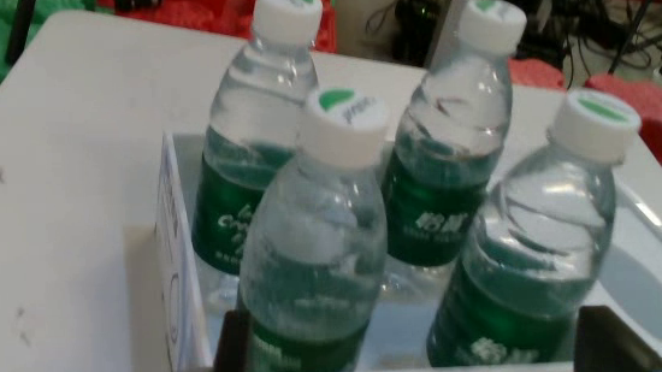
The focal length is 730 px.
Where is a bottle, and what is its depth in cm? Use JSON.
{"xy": [315, 248], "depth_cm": 28.0}
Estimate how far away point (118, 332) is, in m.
0.418
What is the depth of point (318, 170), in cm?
27.6
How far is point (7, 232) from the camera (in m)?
0.471
